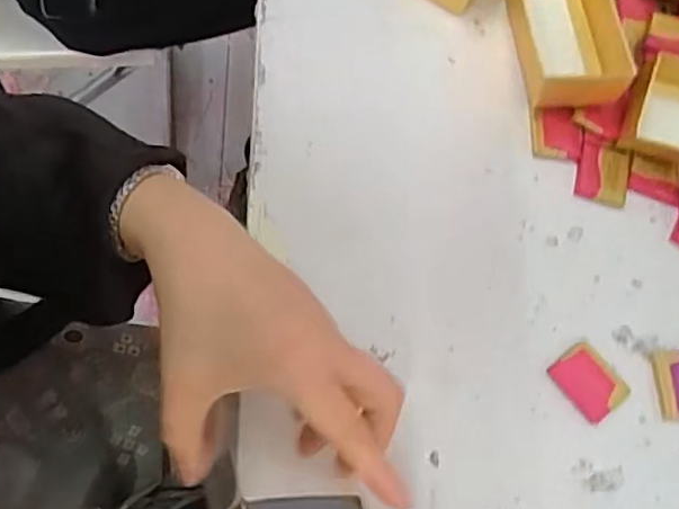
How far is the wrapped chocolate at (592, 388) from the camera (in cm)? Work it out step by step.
Edges: (562, 354), (613, 410)
Physical span ≈ 4.4 cm
Span in the image = √((613 - 562)² + (410 - 354)²) = 76 px
Focal length ≈ 680 px
Depth = focal length × physical span / span in the image = 680 × 4.4 / 76 = 39.4 cm
